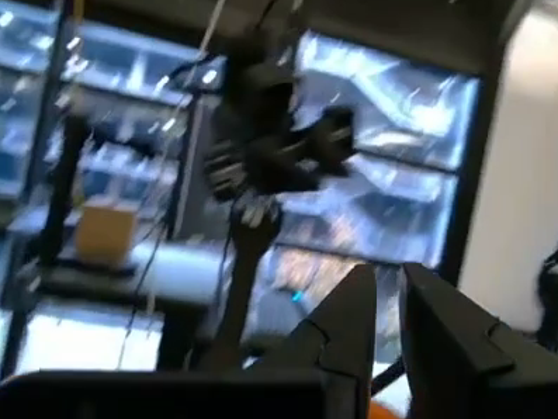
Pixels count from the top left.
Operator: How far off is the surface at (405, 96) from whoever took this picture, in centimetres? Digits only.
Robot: 346.2
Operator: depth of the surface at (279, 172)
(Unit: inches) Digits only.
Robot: 18.0
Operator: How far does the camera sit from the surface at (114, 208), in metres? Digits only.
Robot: 1.399
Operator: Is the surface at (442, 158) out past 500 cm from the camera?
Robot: Nope
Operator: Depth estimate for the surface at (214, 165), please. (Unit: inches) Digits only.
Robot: 18.3
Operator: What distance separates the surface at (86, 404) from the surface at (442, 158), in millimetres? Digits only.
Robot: 3747
